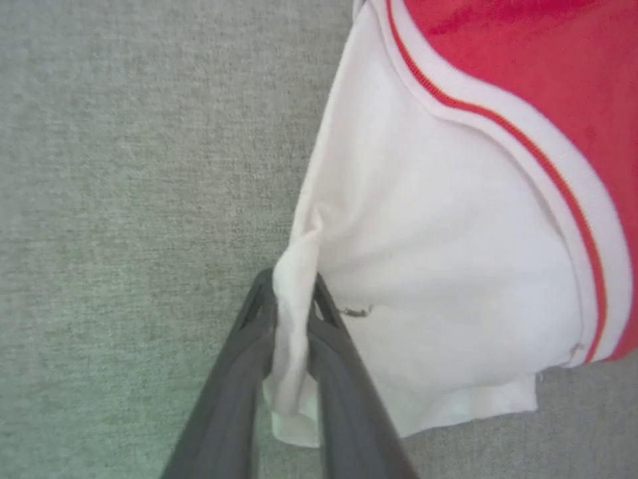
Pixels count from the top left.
> please estimate depth for the garment near (442, 233)
approximately 4.3 inches
> I'm checking: the surface at (579, 112) further than 3 inches from the camera?
yes
> Which is nearer to the camera, would you say: the surface at (458, 46) or the surface at (128, 377)?
the surface at (128, 377)
> How far does the camera sit from the surface at (302, 178)?
approximately 4.0 inches
> Is the surface at (115, 348) farther from the camera than the surface at (524, 257), or is it the other way around?
the surface at (524, 257)
> I want to know how far the surface at (280, 16) is from the camera.
approximately 4.1 inches
